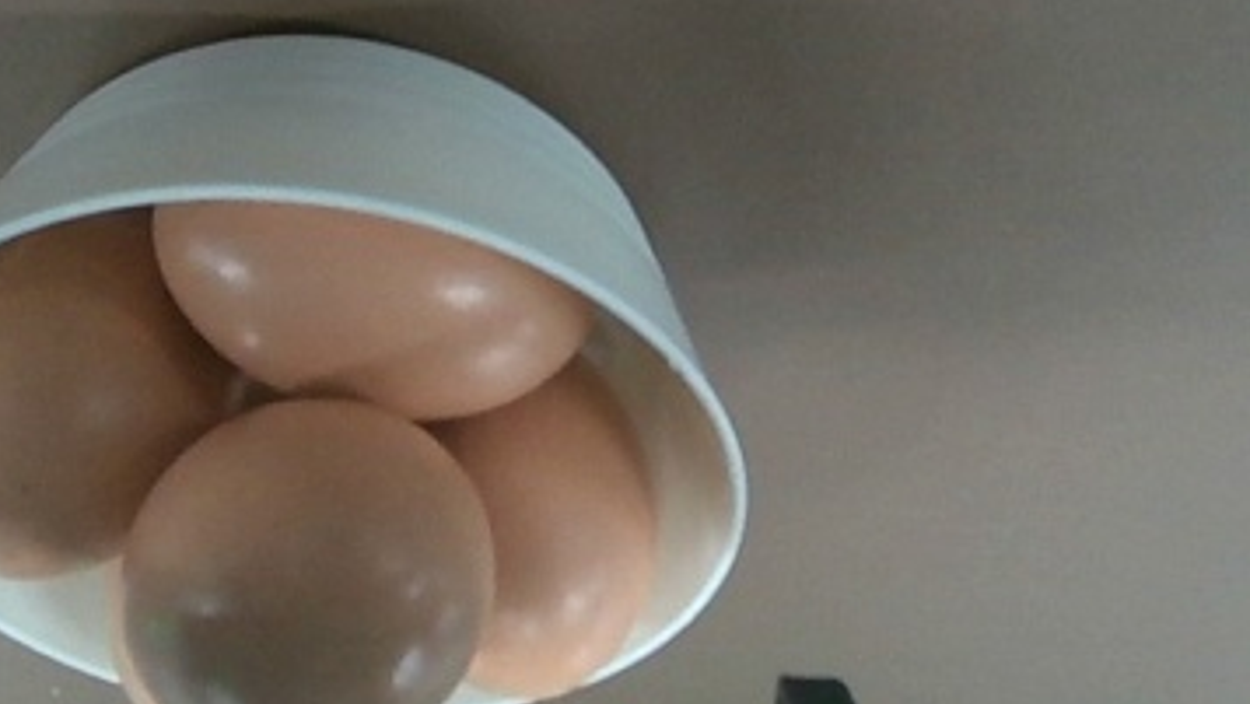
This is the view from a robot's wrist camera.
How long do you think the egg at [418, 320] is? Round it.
Around 5 cm.
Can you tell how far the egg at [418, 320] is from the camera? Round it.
Around 16 cm.
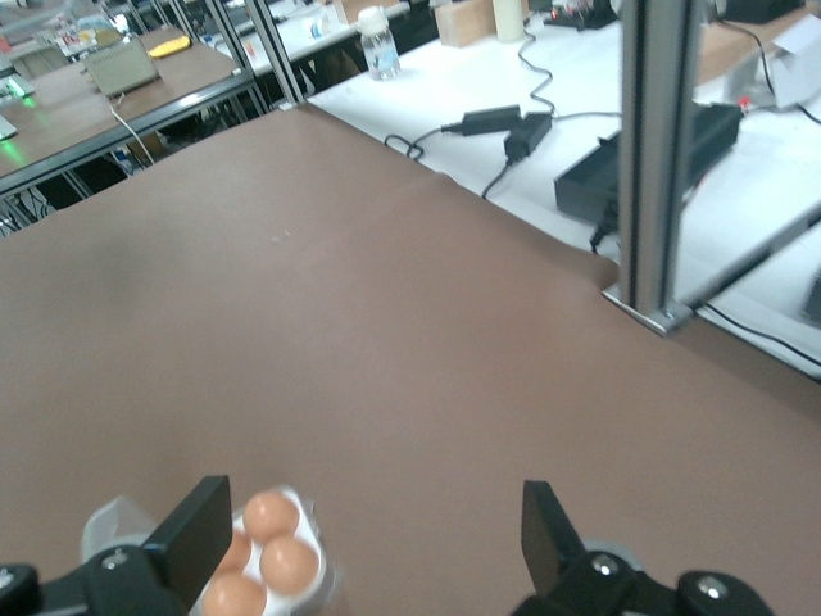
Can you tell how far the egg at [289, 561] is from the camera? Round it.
Around 36 cm.
